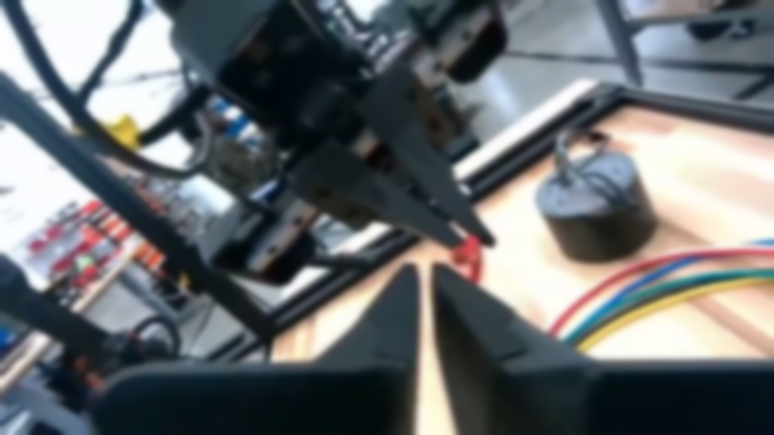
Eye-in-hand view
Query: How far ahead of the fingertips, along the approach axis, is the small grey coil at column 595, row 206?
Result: 10.4 inches
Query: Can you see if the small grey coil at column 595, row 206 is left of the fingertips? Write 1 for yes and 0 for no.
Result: 0
